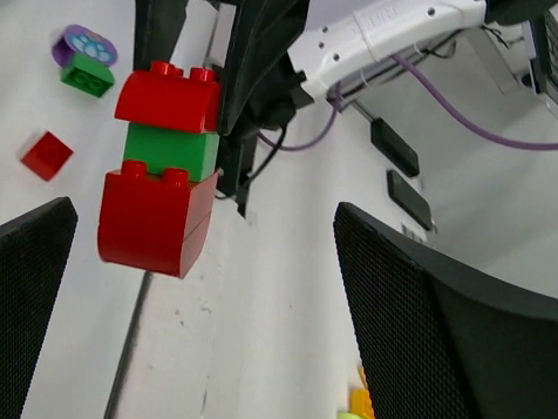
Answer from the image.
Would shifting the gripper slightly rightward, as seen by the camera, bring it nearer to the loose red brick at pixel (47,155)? no
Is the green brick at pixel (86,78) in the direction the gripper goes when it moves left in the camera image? yes
